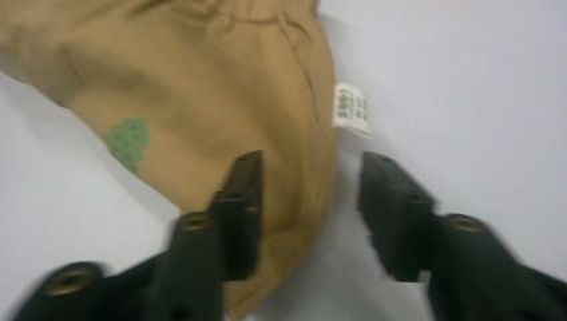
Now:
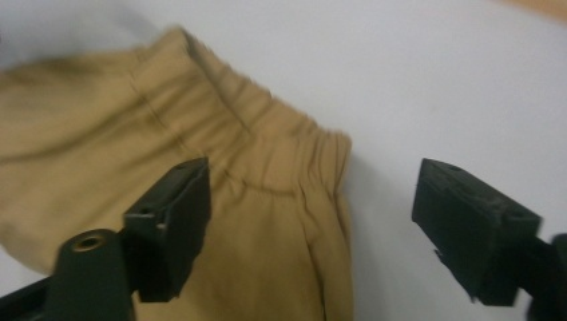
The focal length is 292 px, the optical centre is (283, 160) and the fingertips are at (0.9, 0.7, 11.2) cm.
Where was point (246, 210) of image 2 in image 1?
[237, 38]
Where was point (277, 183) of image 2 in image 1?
[261, 14]
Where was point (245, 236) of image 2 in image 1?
[239, 58]
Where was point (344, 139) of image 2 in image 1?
out of view
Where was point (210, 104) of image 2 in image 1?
out of view
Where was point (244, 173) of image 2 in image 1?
[231, 10]
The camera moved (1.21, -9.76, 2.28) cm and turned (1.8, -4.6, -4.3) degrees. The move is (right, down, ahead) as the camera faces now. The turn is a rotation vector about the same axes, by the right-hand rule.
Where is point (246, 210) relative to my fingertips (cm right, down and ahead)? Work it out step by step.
Same point in image 1: (237, 38)
Lens distortion: small
With the camera's turn undone = (237, 38) rotated by (-1.8, 4.6, 4.3) degrees = (270, 47)
Shift in y = 47 − 210 = -163 px
Pixels from centre = 47 − 160 = -113 px
Depth = (focal length × move down − pixels from centre × move ahead) / shift = (292 × (-9.76) − (-113) × 2.28) / (-163) = (-2849.92 − (-257.64)) / (-163) = -2592.28 / (-163) = 15.9 cm
Right of the camera = (x − centre x) × depth / focal length = (246 − 283) × 15.9 / 292 = -2.0 cm
Down from the camera = (y − centre y) × depth / focal length = (210 − 160) × 15.9 / 292 = 2.7 cm
From the fingertips = (right, down, depth) − fingertips = (-2.0, 2.7, 15.9) − (0.9, 0.7, 11.2) = (-2.9, 2.0, 4.7) cm
Would closing now pinch that exact spot? no
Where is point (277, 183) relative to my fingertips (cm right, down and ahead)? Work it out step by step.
Same point in image 1: (261, 14)
Lens distortion: small
With the camera's turn undone = (261, 14) rotated by (-1.8, 4.6, 4.3) degrees = (295, 25)
Shift in y = 25 − 183 = -158 px
Pixels from centre = 25 − 160 = -135 px
Depth = (focal length × move down − pixels from centre × move ahead) / shift = (292 × (-9.76) − (-135) × 2.28) / (-158) = (-2849.92 − (-307.8)) / (-158) = -2542.12 / (-158) = 16.1 cm
Right of the camera = (x − centre x) × depth / focal length = (277 − 283) × 16.1 / 292 = -0.3 cm
Down from the camera = (y − centre y) × depth / focal length = (183 − 160) × 16.1 / 292 = 1.3 cm
From the fingertips = (right, down, depth) − fingertips = (-0.3, 1.3, 16.1) − (0.9, 0.7, 11.2) = (-1.2, 0.6, 4.9) cm
Would closing now pinch that exact spot? no
